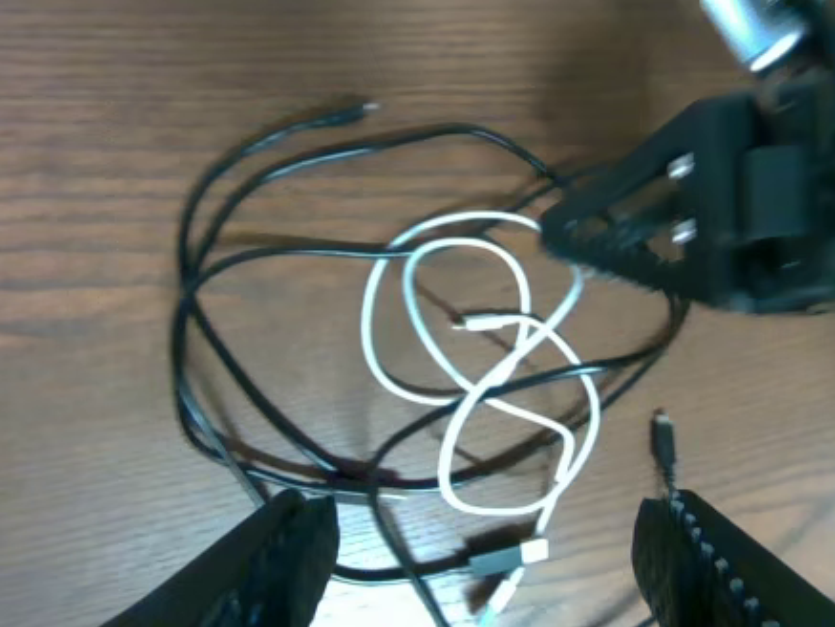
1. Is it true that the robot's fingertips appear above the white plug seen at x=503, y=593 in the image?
yes
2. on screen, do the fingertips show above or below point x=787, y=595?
above
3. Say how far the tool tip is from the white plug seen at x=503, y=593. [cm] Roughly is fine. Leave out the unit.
25
